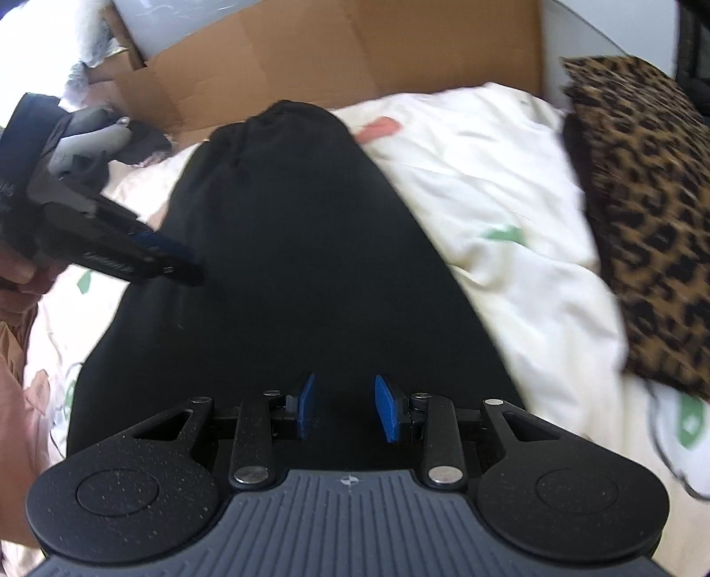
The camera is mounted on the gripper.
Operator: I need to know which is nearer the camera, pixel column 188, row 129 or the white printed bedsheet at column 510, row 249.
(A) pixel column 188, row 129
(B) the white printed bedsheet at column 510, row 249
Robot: (B) the white printed bedsheet at column 510, row 249
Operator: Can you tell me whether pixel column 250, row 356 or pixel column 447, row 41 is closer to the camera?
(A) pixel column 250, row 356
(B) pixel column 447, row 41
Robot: (A) pixel column 250, row 356
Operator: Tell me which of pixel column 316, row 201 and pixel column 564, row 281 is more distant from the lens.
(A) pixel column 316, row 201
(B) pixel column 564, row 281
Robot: (A) pixel column 316, row 201
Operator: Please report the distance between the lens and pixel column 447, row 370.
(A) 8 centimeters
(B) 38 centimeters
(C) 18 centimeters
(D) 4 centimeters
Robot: (C) 18 centimeters
